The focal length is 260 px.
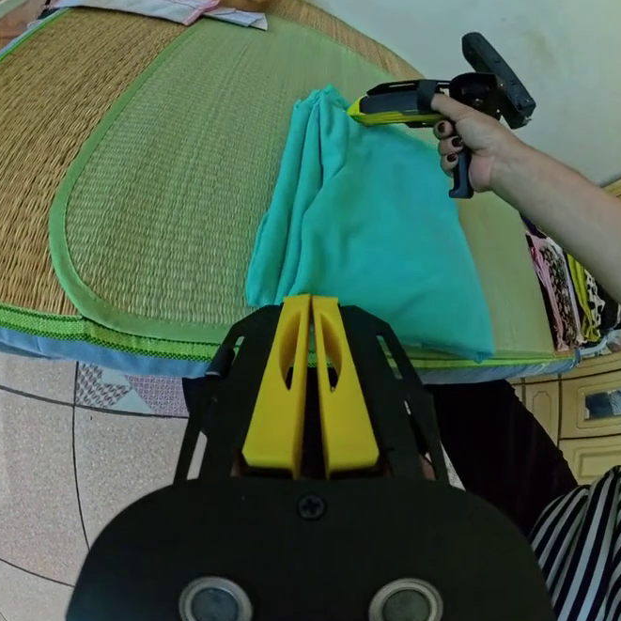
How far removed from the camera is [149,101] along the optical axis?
313mm

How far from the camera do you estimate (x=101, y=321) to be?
22.7 cm

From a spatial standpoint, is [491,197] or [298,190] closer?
[298,190]

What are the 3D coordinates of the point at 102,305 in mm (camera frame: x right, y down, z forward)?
(-219, -5, 230)

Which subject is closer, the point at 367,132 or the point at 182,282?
the point at 182,282

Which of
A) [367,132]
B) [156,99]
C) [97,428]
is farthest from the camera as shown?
[97,428]

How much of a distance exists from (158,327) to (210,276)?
87mm

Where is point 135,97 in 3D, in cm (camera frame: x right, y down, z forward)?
(-29.7, -36.0, 30.0)

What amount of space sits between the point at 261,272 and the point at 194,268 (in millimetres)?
86

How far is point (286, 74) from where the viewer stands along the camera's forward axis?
50.9cm

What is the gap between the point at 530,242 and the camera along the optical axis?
1159 millimetres

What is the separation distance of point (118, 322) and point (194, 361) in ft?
0.313

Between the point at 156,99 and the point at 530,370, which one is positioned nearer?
the point at 156,99

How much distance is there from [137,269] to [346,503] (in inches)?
12.21

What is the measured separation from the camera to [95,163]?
25.4 cm

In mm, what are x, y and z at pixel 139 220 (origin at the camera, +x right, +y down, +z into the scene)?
(-209, -110, 275)

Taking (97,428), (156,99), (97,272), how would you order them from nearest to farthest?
(97,272) < (156,99) < (97,428)

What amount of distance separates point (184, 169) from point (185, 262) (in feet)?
0.490

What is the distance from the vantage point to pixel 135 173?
0.279 m

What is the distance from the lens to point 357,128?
477 mm

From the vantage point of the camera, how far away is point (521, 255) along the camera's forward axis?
39.68 inches

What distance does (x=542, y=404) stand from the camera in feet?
5.681

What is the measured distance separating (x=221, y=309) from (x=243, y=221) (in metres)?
0.132
